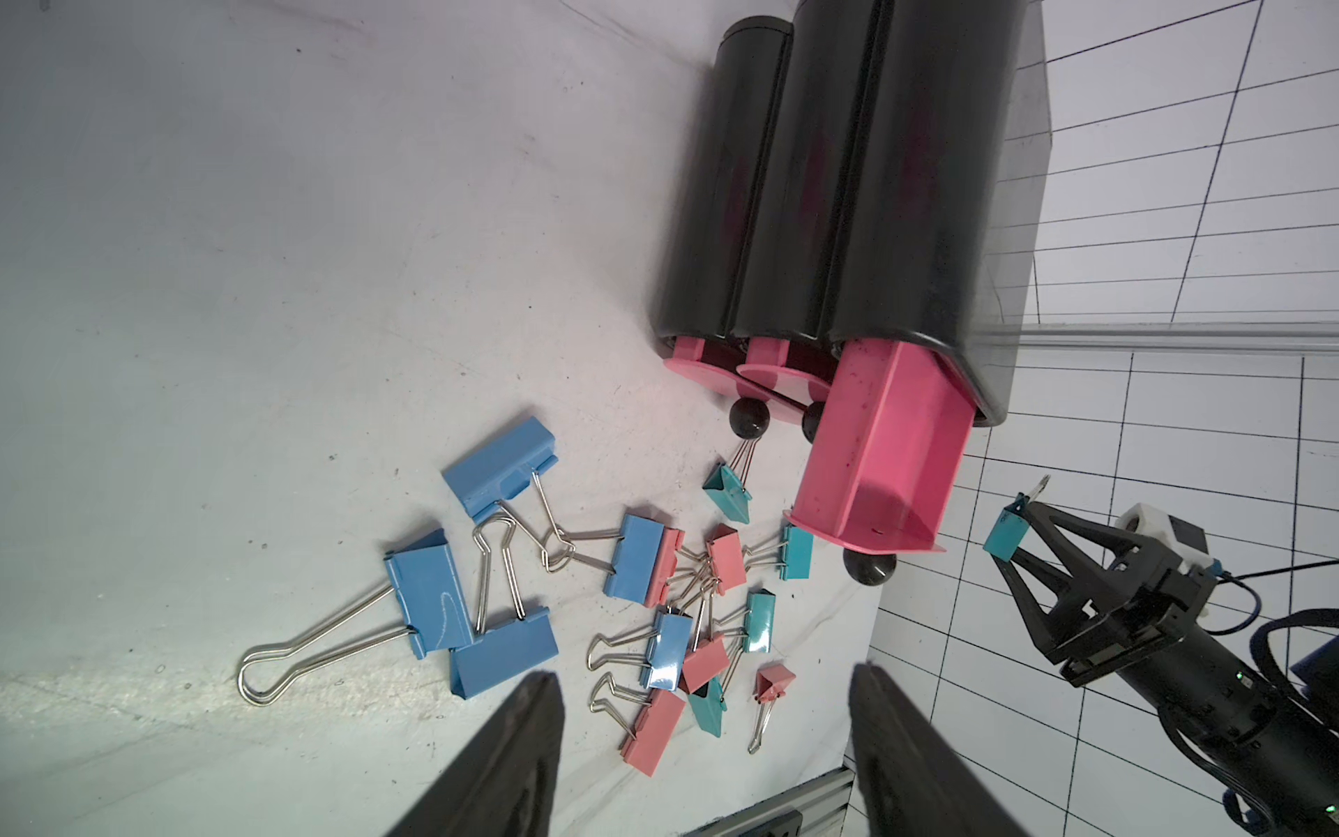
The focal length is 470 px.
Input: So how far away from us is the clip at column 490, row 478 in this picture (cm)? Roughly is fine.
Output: I'd say 23 centimetres.
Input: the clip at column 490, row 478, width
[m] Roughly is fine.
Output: Best guess: 0.03 metres.
